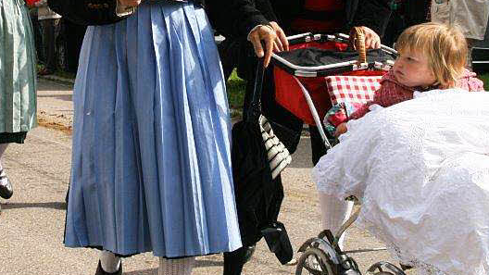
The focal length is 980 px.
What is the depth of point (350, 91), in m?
4.25
